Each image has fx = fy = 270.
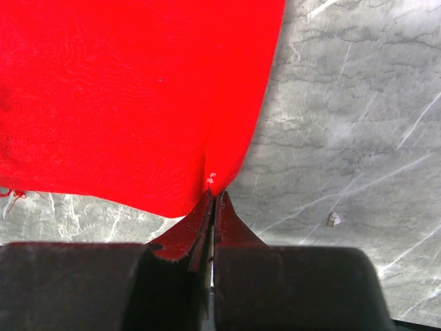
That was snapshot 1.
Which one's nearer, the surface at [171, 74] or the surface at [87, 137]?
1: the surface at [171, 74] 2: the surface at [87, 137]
1
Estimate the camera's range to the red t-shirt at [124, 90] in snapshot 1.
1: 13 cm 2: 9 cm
1
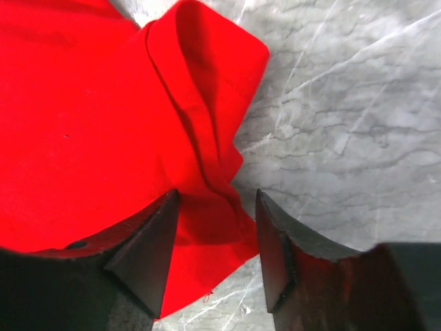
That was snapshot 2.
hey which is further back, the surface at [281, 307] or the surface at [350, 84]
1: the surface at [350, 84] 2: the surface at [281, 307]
1
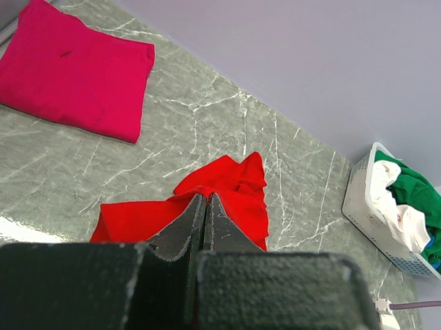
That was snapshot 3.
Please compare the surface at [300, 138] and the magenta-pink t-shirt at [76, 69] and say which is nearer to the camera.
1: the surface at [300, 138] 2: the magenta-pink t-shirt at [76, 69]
2
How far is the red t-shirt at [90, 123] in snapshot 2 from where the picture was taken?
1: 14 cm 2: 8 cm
1
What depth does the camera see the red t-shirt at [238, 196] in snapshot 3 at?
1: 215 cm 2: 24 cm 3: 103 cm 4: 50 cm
4
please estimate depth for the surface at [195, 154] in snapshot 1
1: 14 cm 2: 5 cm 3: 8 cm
1
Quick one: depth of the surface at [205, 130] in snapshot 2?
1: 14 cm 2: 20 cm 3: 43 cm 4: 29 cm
1
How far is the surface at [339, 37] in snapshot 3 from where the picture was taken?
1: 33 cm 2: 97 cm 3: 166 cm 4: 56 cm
4
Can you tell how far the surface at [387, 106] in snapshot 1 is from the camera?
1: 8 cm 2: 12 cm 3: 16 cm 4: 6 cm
2
